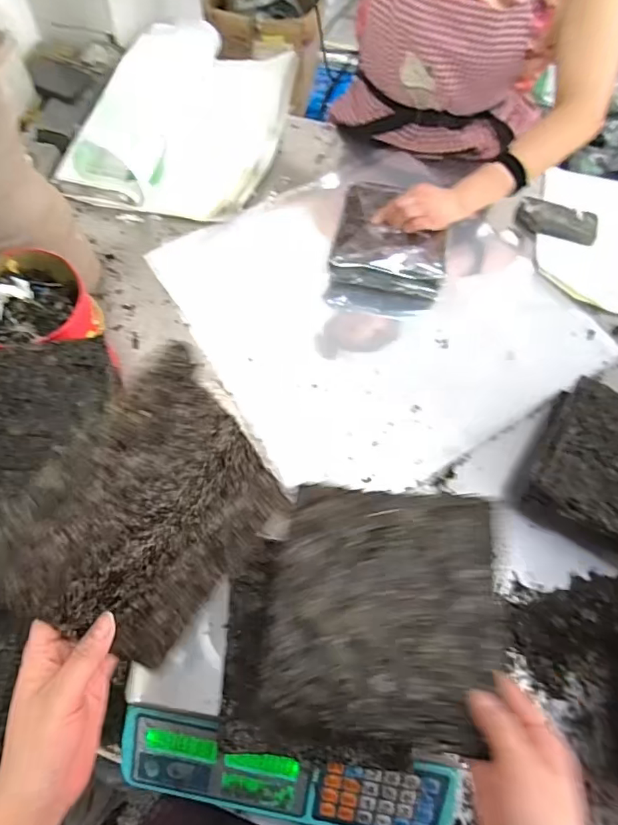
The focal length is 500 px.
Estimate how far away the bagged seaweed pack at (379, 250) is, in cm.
86.3
